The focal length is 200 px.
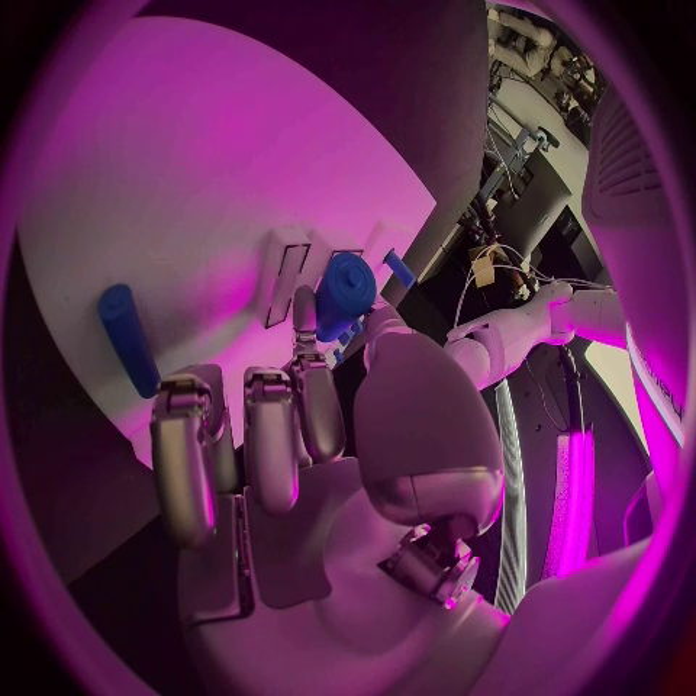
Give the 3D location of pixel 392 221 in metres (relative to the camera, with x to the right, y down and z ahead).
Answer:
(0.051, -0.106, 0.189)

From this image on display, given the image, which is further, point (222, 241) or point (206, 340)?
point (206, 340)

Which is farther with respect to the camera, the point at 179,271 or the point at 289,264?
the point at 289,264

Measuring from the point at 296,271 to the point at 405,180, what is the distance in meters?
0.130

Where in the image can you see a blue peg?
(128, 338)

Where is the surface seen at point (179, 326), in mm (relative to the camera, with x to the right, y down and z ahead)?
(-85, -8, 79)

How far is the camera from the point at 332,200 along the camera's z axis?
0.111 m

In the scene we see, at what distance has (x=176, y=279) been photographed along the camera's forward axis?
64mm

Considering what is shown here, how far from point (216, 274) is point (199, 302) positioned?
0.59 inches

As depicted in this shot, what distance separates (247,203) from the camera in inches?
2.83

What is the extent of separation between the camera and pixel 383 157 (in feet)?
0.374

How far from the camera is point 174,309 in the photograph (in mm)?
72

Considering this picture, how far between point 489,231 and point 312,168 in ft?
2.635

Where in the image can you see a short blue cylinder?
[347,295]

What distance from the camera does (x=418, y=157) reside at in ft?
0.472

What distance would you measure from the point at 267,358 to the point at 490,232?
0.831 meters

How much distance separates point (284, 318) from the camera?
0.449ft

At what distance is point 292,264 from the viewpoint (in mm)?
105

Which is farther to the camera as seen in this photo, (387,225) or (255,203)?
(387,225)
